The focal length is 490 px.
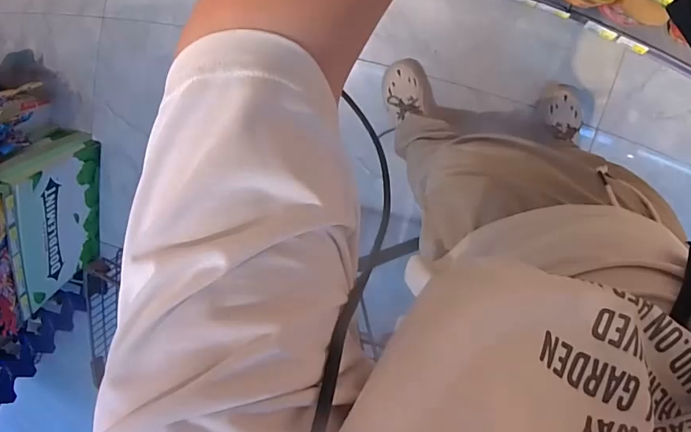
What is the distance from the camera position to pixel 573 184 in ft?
1.61

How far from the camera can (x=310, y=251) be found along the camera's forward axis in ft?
0.61

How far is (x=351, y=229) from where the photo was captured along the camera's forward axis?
0.720ft

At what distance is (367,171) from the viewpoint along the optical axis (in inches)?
54.56

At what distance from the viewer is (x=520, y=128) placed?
1316mm

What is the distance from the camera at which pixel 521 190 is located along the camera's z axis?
1.632 ft

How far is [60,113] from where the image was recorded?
1.51m

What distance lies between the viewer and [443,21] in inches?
47.25

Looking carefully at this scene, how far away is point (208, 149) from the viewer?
0.576ft
